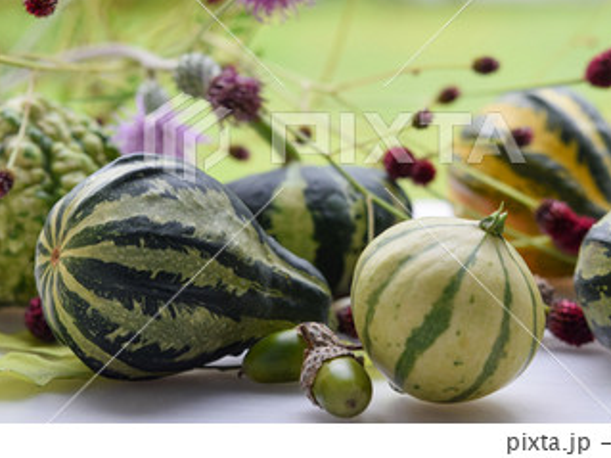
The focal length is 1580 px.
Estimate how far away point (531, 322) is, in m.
0.570
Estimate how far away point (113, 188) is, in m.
0.595
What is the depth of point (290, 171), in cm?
69.0
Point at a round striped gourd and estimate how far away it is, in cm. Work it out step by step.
Location: (165, 271)
Opposite edges: (39, 251), (326, 297)
Apparent size = sqrt((326 - 39)**2 + (297 - 251)**2) = 291 px
Actual size ~ 10.9 cm
Depth = focal length * actual size / apparent size = 1580 * 10.9 / 291 = 59.2 cm
